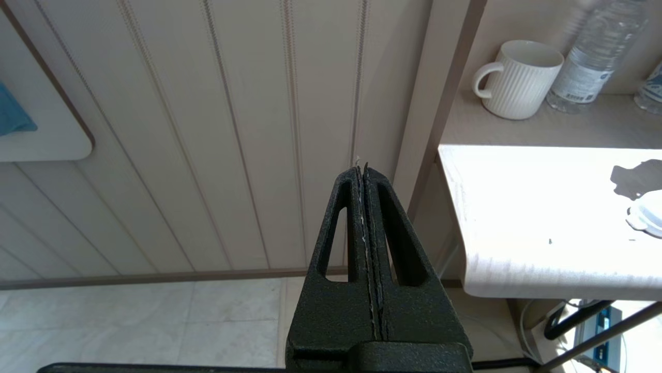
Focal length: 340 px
Prompt: If the ribbed white mug were shoved to the right across the picture, would it head toward the edge or the middle?
Response: the edge

Prompt: Does the ribbed white mug come after or before the image centre in a right-to-left scan?
Response: before

